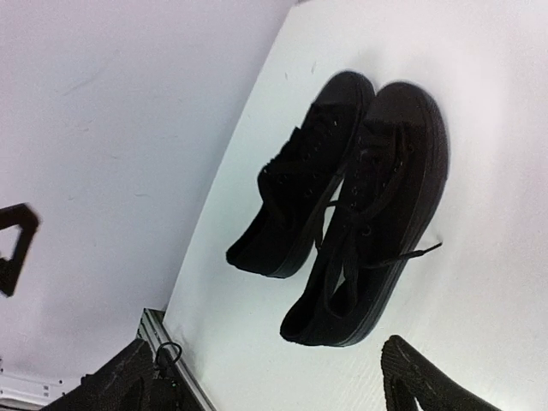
Is it the surface at (x=22, y=135) or the surface at (x=76, y=187) that's farther from the camera?
[A] the surface at (x=22, y=135)
[B] the surface at (x=76, y=187)
B
Is it the surface at (x=465, y=152) or the surface at (x=484, y=248) that's farther from the camera?
[A] the surface at (x=465, y=152)
[B] the surface at (x=484, y=248)
A
Is it the surface at (x=366, y=397) or the surface at (x=83, y=369) that's farther from the camera?
[A] the surface at (x=83, y=369)
[B] the surface at (x=366, y=397)
A
